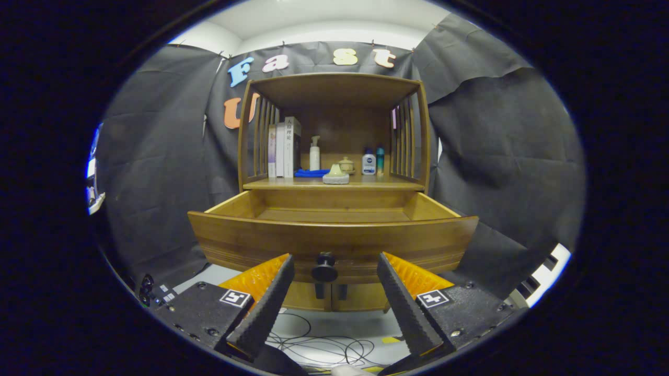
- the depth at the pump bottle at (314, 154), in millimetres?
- About 716 mm.
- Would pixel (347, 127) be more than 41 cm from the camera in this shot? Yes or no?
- Yes.
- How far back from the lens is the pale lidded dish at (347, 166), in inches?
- About 27.4 in.
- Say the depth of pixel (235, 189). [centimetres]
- About 106.2 cm.
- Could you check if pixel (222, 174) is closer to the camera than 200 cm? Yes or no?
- Yes.
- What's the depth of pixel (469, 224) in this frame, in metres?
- About 0.192 m.
